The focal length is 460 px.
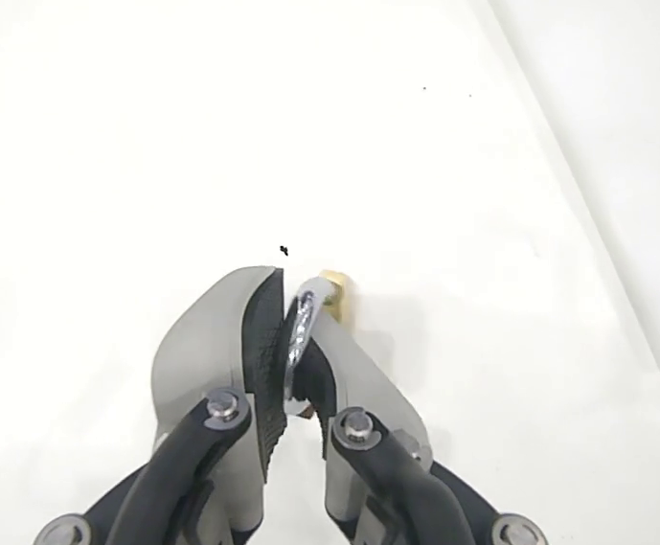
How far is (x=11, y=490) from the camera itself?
0.162 meters

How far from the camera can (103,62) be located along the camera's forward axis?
0.583ft

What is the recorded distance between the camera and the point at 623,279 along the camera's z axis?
0.174 m

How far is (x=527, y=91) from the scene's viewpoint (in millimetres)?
180

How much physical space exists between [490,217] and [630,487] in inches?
4.51

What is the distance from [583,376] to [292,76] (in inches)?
6.18

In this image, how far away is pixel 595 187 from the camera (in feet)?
0.581

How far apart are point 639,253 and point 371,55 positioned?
0.125m

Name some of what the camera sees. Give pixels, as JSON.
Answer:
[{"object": "lock", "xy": [337, 283]}]

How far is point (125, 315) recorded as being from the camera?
0.555 feet

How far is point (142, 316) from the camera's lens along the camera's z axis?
0.169m

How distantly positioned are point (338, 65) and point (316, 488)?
0.160 meters

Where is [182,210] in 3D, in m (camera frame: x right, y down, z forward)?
(-0.056, -0.024, 0.173)

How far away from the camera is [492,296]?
6.81 inches

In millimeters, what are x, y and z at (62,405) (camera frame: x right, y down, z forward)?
(-103, 51, 165)
